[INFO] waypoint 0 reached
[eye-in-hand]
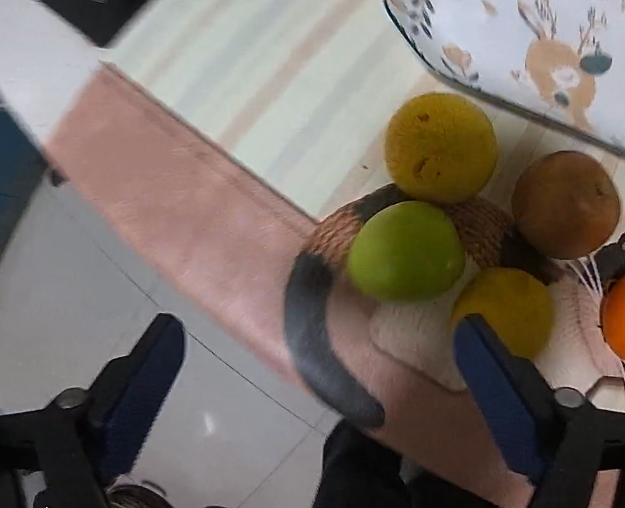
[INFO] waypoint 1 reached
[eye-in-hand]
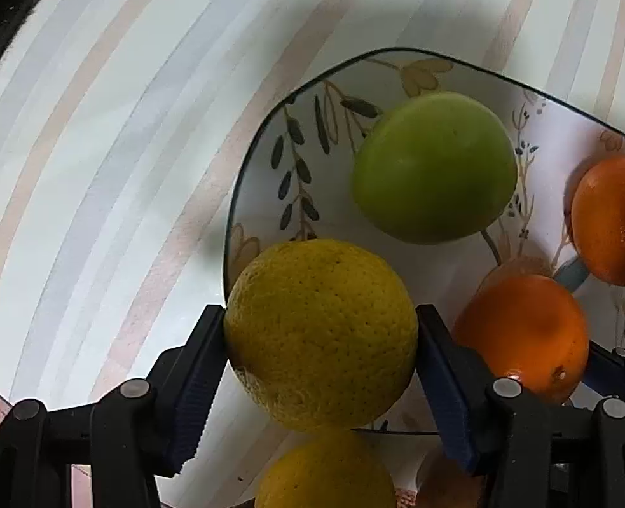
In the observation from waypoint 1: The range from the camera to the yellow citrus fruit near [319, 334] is 9 cm.
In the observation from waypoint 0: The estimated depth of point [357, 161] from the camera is 23 cm.
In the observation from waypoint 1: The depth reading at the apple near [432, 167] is 11 cm.
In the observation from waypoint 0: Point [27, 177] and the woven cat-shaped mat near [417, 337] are 131 cm apart.
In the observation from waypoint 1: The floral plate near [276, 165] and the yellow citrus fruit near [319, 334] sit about 7 cm from each other.
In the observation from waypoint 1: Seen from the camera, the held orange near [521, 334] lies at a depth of 12 cm.
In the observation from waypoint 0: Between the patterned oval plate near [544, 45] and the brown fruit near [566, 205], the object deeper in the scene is the patterned oval plate.
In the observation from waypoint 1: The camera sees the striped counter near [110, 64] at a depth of 15 cm.
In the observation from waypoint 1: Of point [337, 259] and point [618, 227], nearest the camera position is point [337, 259].
